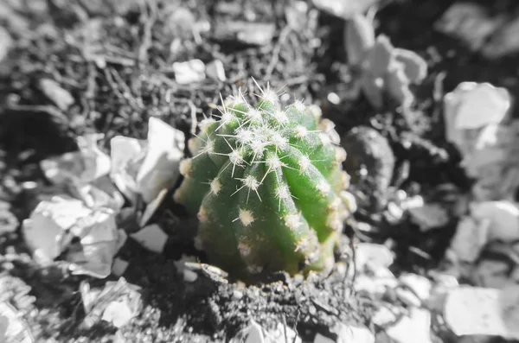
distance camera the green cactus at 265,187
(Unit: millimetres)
169 millimetres
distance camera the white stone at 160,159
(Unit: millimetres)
198 millimetres
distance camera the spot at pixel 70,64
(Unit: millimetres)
230 millimetres
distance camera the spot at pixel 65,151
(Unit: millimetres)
226 millimetres
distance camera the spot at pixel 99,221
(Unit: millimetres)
194 millimetres
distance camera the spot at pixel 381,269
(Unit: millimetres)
205 millimetres
